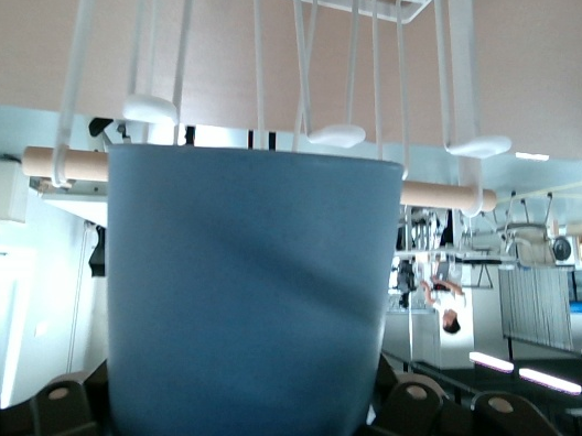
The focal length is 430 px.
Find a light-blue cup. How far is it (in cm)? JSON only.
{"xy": [248, 293], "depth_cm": 8.8}
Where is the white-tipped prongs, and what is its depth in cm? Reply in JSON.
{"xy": [338, 134], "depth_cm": 17.7}
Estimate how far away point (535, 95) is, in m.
0.506
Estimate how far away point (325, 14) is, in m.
0.355
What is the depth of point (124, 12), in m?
0.365
